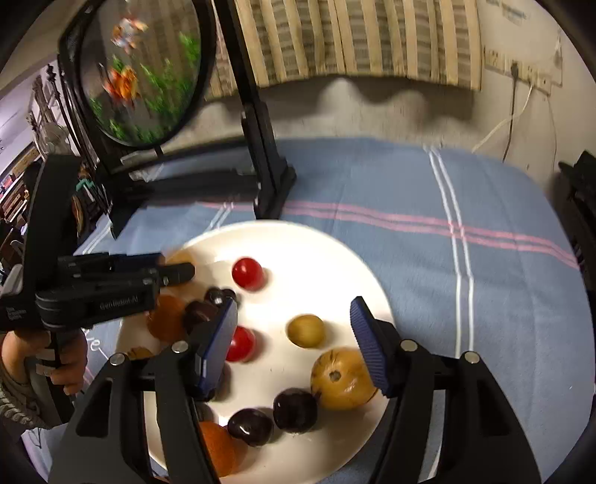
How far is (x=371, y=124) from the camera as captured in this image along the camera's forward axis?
762 millimetres

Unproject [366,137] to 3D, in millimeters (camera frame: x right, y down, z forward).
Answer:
(132, -194, 376)

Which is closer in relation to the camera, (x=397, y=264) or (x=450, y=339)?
(x=450, y=339)

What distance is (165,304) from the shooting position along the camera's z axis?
0.585 ft

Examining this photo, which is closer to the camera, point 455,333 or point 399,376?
point 399,376

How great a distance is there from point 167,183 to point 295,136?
2.350 ft

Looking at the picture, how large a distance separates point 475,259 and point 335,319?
153mm

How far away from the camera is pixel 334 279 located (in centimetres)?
19.2

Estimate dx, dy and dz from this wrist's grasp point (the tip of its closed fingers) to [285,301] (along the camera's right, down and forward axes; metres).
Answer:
(-0.010, 0.016, 0.073)

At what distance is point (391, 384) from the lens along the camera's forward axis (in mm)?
61

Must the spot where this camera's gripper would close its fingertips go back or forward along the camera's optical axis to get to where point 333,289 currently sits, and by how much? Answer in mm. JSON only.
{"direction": "forward", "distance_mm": 61}

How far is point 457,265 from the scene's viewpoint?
0.177 meters

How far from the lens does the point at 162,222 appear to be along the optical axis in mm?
340

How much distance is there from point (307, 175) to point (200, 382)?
0.312m

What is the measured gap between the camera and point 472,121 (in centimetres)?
56.1

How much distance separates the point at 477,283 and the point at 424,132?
2.530 ft

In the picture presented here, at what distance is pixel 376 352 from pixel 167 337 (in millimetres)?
182

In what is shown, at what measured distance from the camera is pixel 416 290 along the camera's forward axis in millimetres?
177

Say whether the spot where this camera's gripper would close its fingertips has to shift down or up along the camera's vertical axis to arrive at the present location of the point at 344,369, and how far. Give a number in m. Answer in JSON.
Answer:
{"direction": "down", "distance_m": 0.042}

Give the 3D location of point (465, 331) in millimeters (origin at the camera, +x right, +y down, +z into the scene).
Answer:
(139, 72, 139)

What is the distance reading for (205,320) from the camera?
0.170m

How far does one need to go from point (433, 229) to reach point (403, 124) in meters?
0.707

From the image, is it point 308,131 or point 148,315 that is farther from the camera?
point 308,131

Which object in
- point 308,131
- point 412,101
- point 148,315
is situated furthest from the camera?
point 308,131

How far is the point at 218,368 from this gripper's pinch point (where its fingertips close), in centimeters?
6.2

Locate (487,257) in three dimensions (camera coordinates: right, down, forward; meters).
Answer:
(0.194, 0.014, 0.171)

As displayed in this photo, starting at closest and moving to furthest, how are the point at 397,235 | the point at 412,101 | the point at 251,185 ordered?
the point at 397,235 < the point at 251,185 < the point at 412,101
